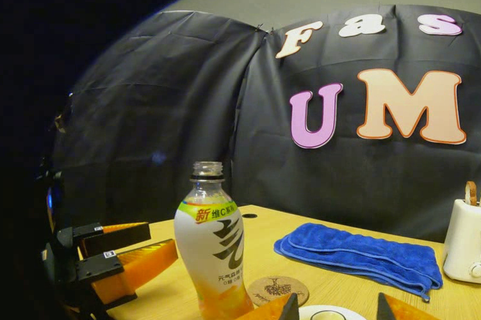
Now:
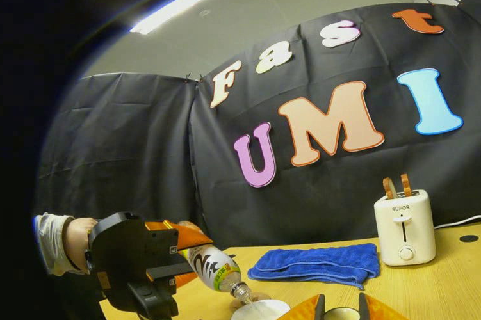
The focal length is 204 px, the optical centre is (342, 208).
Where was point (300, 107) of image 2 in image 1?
[384, 79]
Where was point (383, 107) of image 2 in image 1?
[471, 107]
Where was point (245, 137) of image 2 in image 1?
[307, 94]
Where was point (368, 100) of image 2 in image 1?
[459, 96]
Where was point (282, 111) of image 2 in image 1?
[361, 76]
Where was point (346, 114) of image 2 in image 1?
[434, 101]
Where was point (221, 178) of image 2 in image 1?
[265, 128]
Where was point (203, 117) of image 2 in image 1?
[264, 65]
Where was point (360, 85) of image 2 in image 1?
[456, 78]
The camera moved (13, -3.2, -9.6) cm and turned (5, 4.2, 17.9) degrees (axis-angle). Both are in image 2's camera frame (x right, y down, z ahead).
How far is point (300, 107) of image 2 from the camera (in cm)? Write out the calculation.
Match in image 1: (384, 79)
Lens distortion: too large to triangulate
Depth by eye ≈ 82.4 cm
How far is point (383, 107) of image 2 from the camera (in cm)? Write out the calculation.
Match in image 1: (471, 107)
Lens distortion: too large to triangulate
Depth by eye ≈ 70.2 cm
